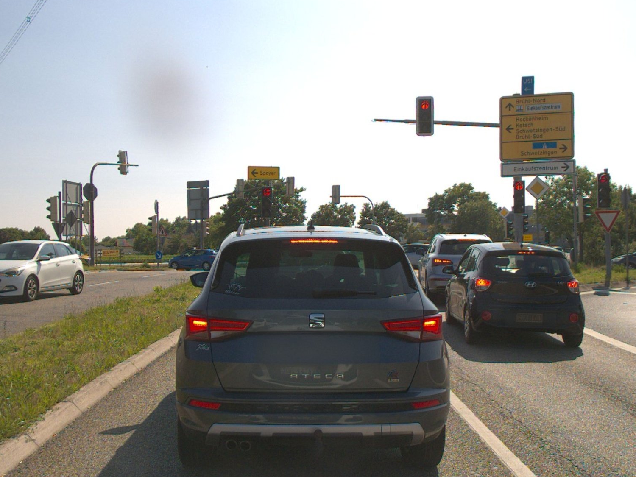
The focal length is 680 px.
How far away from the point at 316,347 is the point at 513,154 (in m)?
22.3

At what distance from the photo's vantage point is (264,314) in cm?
398

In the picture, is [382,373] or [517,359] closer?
[382,373]

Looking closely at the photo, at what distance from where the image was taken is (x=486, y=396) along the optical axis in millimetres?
6859

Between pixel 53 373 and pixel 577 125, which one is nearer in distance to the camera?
pixel 53 373

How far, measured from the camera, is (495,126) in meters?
25.2

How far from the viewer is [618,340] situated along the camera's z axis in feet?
35.7

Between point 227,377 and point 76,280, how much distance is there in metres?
16.3

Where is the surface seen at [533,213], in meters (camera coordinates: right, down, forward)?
(22.09, -2.43, 71.23)

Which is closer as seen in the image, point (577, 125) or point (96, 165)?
point (577, 125)

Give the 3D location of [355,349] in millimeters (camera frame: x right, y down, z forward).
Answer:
(211, 602, 3908)

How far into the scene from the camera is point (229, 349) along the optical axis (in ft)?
13.1

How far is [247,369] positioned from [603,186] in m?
70.0

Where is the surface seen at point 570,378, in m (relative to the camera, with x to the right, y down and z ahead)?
(2.81, 1.48, 7.74)

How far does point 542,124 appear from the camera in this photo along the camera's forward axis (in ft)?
80.8

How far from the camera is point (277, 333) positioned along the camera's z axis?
4.04 meters

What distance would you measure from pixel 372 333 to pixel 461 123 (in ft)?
73.7

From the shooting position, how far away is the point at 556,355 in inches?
365

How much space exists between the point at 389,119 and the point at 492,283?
16240 mm

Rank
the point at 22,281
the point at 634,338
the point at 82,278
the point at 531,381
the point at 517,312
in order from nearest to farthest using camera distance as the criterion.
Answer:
the point at 531,381
the point at 517,312
the point at 634,338
the point at 22,281
the point at 82,278

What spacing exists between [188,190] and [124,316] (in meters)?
41.6

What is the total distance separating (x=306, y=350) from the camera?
3.96 metres

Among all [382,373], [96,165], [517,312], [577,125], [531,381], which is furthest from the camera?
[96,165]
